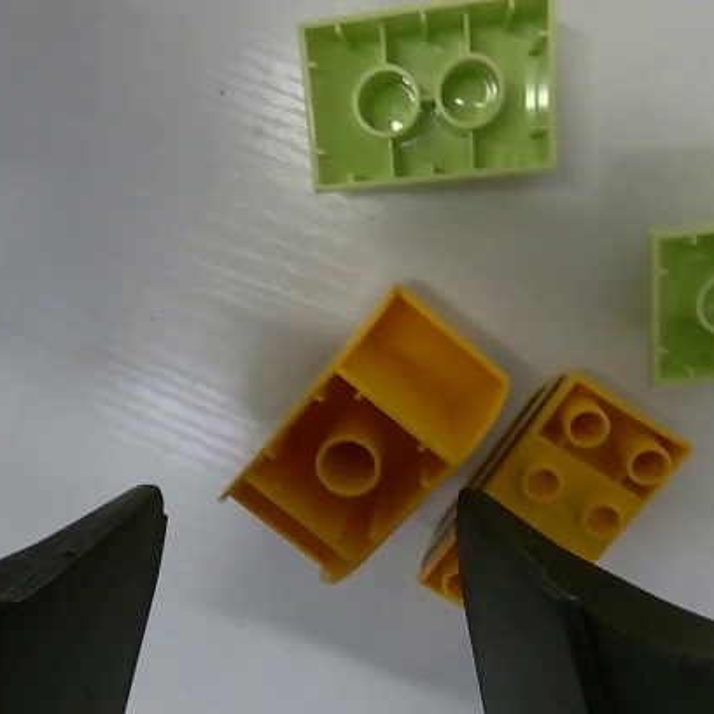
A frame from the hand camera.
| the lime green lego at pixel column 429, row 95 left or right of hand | Right |
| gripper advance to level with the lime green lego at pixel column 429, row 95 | 5.1 centimetres |
